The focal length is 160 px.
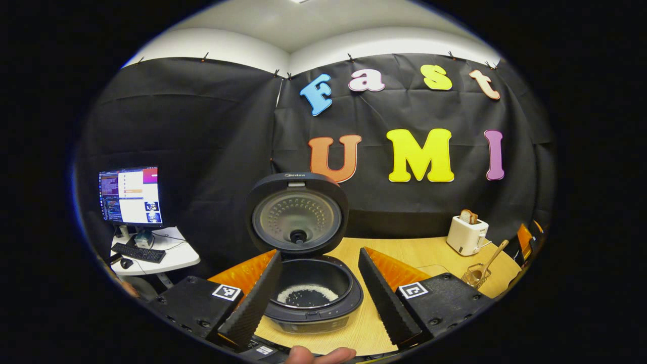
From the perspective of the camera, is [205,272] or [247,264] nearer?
[247,264]

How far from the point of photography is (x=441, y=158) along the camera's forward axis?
0.574 m

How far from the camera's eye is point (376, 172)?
75.5 cm

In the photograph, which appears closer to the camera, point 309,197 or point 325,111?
point 309,197

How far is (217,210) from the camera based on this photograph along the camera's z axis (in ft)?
2.601

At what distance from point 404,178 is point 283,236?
61.0cm

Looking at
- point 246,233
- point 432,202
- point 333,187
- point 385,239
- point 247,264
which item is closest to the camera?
point 247,264

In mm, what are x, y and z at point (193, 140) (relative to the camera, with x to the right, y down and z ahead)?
(-706, -271, 646)

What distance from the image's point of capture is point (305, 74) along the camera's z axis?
0.912m

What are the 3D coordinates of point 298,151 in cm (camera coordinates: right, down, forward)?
(-14.3, -22.8, 95.9)

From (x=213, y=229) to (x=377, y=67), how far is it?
1.469m

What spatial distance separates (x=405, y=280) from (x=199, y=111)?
42.26 inches

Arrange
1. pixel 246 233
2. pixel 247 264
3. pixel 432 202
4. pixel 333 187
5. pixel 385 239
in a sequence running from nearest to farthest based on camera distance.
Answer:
1. pixel 247 264
2. pixel 333 187
3. pixel 432 202
4. pixel 385 239
5. pixel 246 233

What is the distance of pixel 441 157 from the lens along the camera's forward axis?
571 millimetres

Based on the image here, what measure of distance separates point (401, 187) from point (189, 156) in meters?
1.119

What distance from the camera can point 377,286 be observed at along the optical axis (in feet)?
0.278

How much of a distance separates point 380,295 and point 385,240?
0.752 metres

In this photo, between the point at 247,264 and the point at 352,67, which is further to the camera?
the point at 352,67

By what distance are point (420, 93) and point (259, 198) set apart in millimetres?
879

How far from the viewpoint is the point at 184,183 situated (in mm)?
641

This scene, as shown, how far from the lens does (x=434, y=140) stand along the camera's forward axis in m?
0.578

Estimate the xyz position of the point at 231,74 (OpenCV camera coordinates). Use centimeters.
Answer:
(-59.3, -81.5, 68.4)

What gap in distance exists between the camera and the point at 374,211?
0.757 meters
